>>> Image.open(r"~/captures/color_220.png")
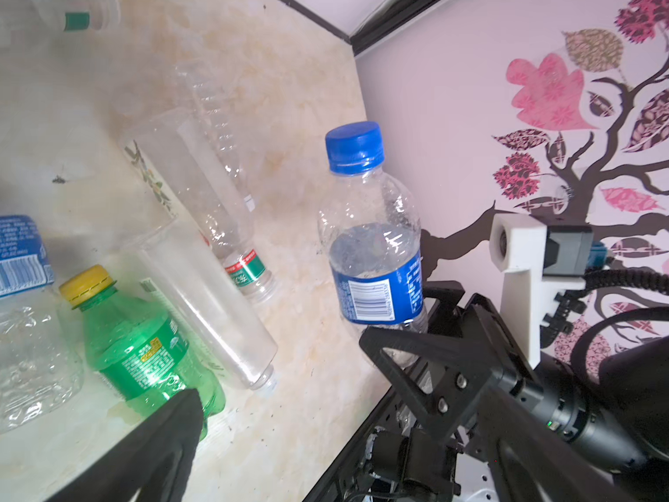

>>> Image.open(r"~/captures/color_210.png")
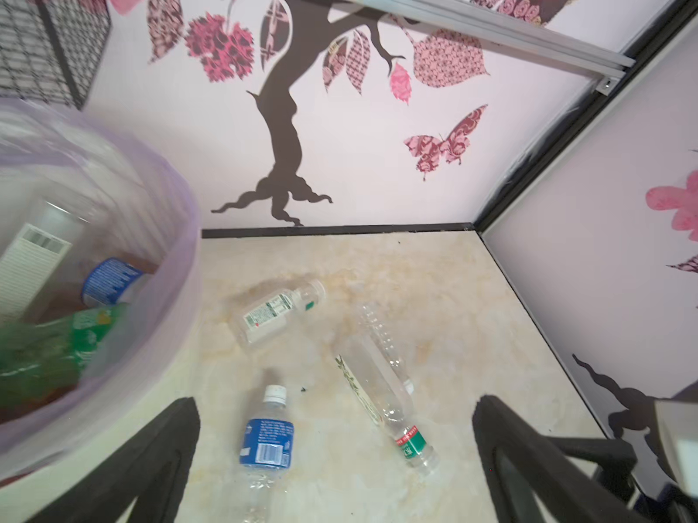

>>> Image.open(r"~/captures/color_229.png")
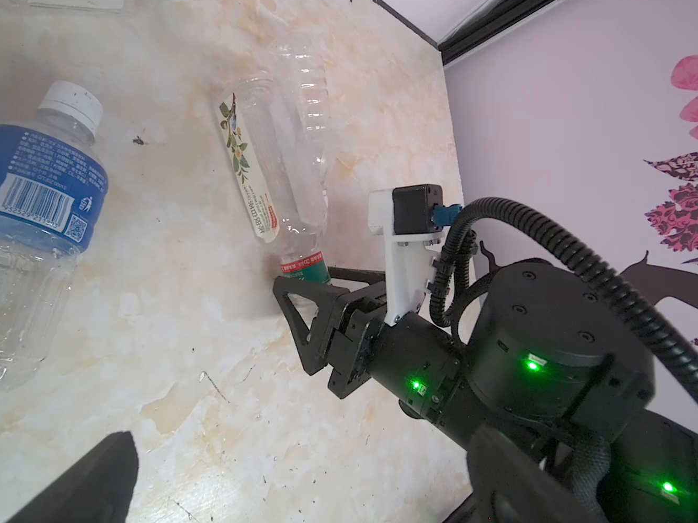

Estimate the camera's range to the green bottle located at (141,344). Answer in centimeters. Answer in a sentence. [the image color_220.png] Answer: From where the picture was taken, the green bottle located at (141,344) is about 22.5 cm away.
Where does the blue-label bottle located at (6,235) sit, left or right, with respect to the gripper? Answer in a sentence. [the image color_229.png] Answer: The side of the gripper that the blue-label bottle located at (6,235) is on is the left.
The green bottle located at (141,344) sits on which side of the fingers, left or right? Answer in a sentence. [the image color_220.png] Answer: Relative to the gripper, the green bottle located at (141,344) is on the left.
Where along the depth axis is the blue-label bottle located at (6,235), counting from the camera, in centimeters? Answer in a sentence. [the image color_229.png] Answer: The blue-label bottle located at (6,235) lies at roughly 19.1 cm from the camera.
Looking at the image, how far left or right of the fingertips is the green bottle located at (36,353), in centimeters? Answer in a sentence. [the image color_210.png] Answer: Seen from the wrist camera, the green bottle located at (36,353) is offset from the fingertips by 25.0 cm left.
